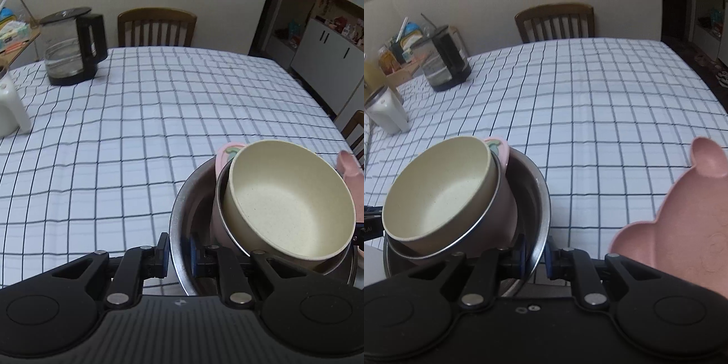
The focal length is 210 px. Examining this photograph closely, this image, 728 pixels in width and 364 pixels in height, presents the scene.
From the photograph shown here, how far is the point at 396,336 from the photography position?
3.0cm

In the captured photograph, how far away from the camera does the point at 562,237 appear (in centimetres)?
25.7

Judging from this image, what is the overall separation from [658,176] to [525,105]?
287mm

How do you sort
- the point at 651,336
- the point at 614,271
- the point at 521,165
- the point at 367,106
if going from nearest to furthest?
the point at 651,336, the point at 614,271, the point at 521,165, the point at 367,106

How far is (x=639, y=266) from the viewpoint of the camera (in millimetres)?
77

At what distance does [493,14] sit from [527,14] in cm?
22.1

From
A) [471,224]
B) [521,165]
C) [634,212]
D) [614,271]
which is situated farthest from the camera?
[634,212]

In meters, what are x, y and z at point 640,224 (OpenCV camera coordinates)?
(0.095, 0.041, 0.190)

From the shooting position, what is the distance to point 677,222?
20.7cm

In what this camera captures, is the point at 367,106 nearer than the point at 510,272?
No

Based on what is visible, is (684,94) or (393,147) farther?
(393,147)

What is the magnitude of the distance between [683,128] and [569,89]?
0.803ft

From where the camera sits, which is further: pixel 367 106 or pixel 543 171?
pixel 367 106

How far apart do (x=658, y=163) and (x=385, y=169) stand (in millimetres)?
579

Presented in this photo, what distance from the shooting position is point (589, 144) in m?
0.328

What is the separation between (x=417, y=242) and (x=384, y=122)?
515 millimetres

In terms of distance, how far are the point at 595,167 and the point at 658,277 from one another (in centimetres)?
24.5

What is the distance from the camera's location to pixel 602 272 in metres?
0.084

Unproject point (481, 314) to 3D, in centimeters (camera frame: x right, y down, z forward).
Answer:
(-1.8, 3.7, 4.7)

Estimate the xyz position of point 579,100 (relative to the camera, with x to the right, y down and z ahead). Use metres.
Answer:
(0.067, -0.161, 0.389)

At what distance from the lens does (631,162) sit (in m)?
0.298

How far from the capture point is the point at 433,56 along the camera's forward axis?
1.425ft

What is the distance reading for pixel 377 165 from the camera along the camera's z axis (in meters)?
0.424
